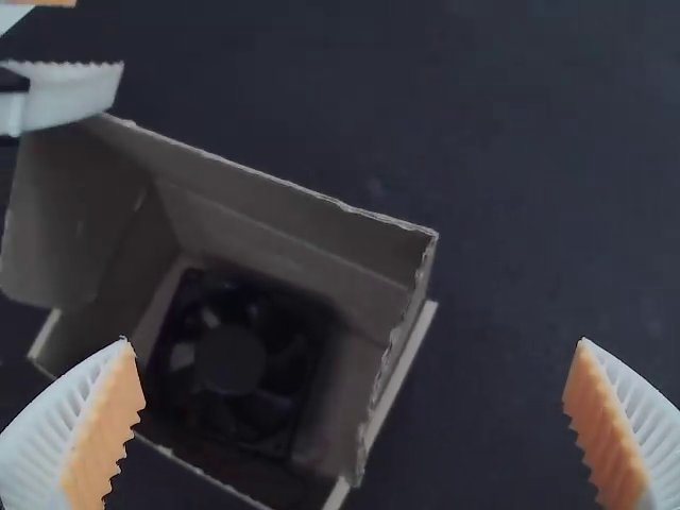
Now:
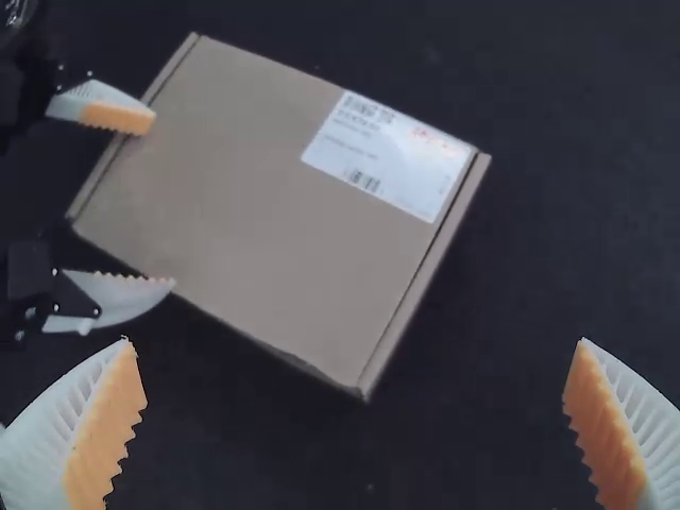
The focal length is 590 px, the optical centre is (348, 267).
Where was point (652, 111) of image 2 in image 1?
[600, 227]
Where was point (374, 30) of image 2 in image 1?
[321, 164]
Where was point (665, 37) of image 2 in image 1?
[614, 146]
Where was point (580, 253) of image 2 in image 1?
[528, 380]
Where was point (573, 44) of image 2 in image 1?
[519, 166]
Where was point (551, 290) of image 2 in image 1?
[500, 419]
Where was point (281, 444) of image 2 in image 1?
out of view
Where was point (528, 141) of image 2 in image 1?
[474, 274]
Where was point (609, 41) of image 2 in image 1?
[556, 159]
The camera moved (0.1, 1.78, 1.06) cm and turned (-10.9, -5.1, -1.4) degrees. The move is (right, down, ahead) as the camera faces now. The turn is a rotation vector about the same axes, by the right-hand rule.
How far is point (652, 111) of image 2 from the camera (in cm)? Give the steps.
Match in image 1: (600, 227)
Lens distortion: too large to triangulate
Depth by eye ≈ 38.1 cm
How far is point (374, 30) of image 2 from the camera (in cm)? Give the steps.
Match in image 1: (321, 164)
Lens distortion: too large to triangulate
Depth by eye ≈ 40.5 cm
